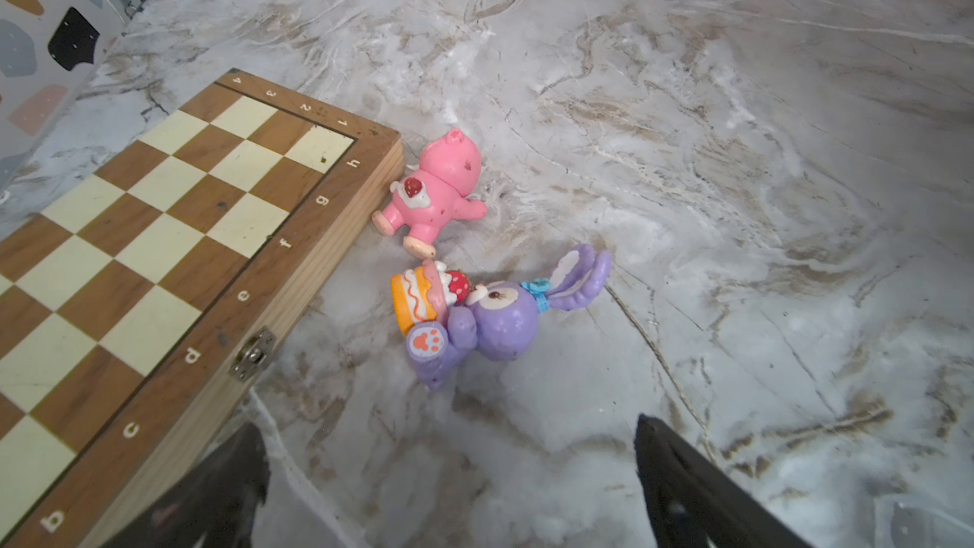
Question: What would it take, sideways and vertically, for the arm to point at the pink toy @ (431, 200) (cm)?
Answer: left by 1.0 centimetres, up by 1.5 centimetres

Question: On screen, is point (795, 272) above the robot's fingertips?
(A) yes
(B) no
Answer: A

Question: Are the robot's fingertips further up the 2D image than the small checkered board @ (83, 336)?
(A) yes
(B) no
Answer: B

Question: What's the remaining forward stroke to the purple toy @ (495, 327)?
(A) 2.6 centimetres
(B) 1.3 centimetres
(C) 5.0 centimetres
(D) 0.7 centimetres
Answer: C

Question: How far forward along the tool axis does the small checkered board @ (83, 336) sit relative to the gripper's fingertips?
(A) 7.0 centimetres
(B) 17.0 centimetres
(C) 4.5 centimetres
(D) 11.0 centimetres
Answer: C

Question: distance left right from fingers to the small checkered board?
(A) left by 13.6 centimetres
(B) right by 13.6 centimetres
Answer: A

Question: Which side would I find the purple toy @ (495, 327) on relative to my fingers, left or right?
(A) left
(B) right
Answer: B

